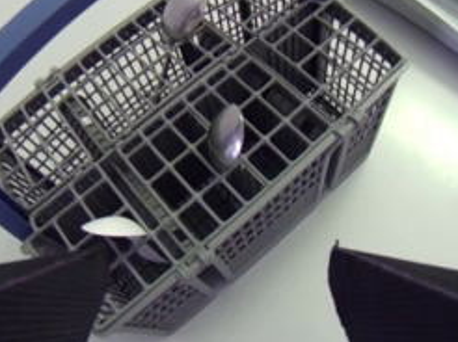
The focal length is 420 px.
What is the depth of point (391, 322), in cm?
7.3
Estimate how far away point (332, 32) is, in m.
0.229
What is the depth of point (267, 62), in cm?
23.9
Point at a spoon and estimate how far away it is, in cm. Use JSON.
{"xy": [228, 131], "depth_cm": 18.6}
